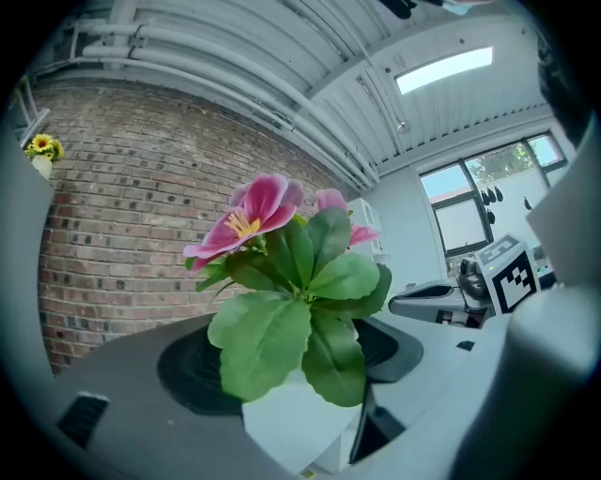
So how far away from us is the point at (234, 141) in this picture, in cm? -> 89.0 cm or so.
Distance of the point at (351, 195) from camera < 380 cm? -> yes
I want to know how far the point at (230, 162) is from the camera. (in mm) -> Estimated at 835 mm.
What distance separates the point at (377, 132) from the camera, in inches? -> Maybe 66.7 in.
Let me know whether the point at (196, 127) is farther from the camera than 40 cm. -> yes
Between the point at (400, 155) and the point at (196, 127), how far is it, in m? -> It's about 3.061 m.
